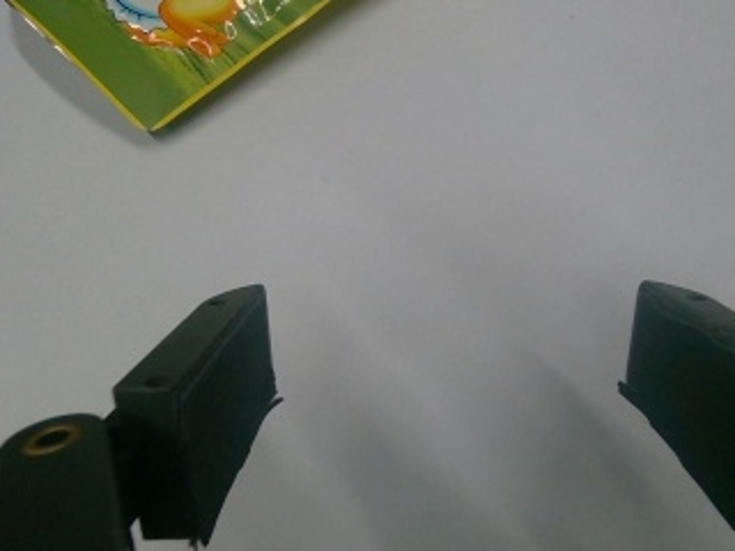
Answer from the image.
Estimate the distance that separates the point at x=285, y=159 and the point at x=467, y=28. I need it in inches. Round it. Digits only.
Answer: 3
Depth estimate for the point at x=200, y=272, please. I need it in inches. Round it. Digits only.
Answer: 6
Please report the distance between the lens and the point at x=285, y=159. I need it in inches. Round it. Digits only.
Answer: 7
